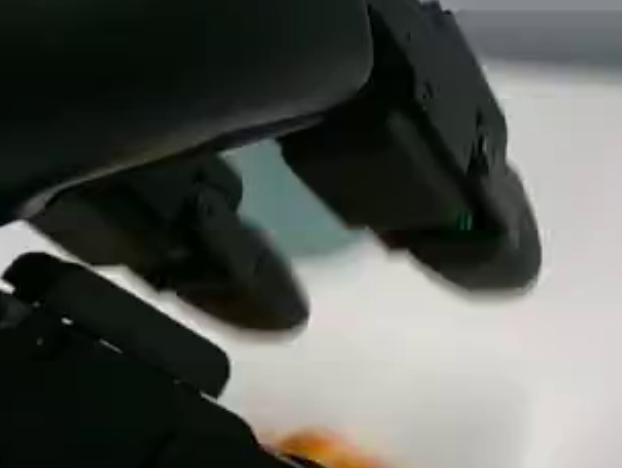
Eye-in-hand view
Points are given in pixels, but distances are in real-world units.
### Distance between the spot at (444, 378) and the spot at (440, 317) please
1.3 inches

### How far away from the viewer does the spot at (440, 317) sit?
12.2 inches

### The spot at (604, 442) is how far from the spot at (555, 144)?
7.6 inches

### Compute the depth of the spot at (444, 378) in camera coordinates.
11.1 inches

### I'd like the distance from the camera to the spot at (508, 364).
11.2 inches

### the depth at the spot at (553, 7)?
18.6 inches

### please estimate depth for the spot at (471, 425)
10.4 inches

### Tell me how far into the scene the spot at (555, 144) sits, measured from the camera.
16.1 inches

